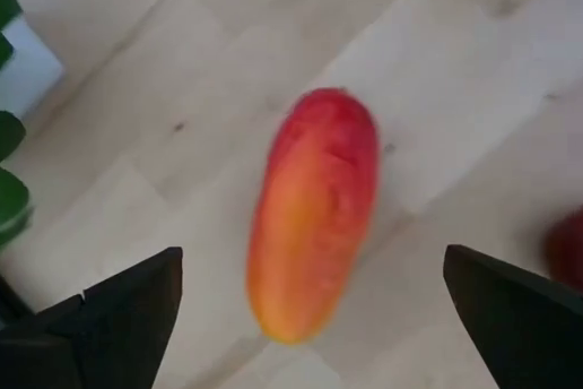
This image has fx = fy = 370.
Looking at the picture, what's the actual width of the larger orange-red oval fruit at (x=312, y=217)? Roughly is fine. Around 5 cm.
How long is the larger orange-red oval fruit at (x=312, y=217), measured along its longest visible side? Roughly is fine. Around 11 cm.
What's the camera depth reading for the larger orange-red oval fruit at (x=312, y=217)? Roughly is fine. Around 15 cm.
